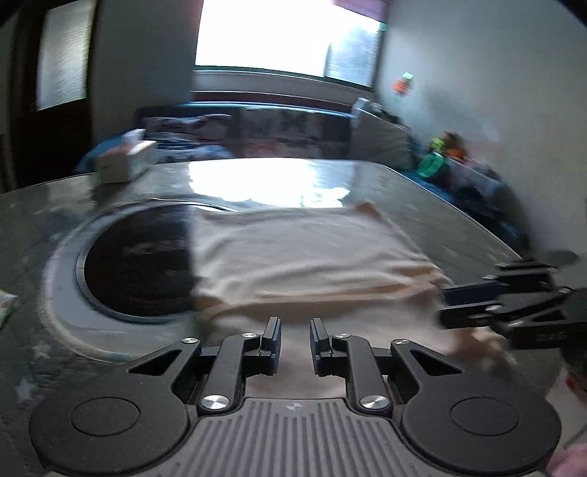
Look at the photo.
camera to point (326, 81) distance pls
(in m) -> roughly 2.534 m
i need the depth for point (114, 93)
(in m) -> roughly 1.357 m
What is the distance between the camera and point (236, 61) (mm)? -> roughly 2153 mm
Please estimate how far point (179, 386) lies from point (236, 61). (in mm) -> roughly 2953 mm
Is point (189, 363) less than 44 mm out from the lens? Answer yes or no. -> no
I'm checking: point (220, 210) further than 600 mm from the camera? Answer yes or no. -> no
